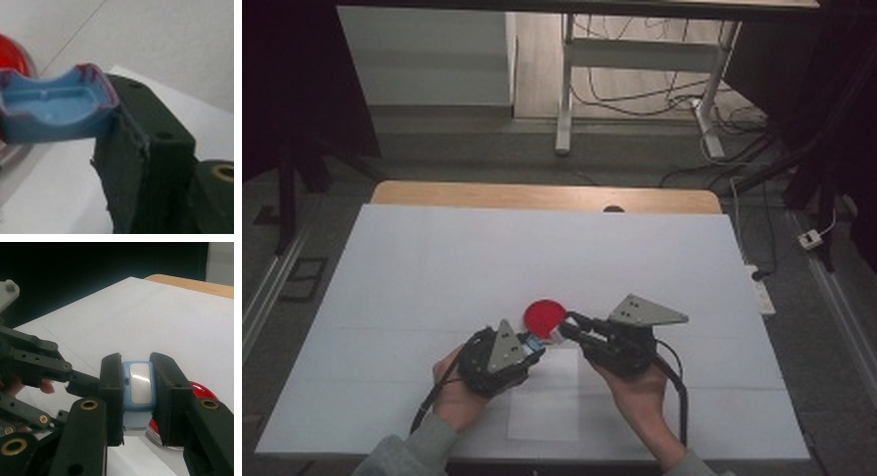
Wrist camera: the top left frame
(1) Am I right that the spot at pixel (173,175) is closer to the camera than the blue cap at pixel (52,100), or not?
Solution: Yep.
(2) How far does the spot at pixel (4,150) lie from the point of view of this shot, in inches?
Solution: 6.2 in.
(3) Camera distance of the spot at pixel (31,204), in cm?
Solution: 15.0 cm.
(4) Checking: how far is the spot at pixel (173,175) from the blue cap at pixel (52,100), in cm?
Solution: 3.9 cm.
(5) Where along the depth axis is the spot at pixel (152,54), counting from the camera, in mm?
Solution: 194 mm.
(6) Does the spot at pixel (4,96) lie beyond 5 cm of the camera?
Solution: Yep.
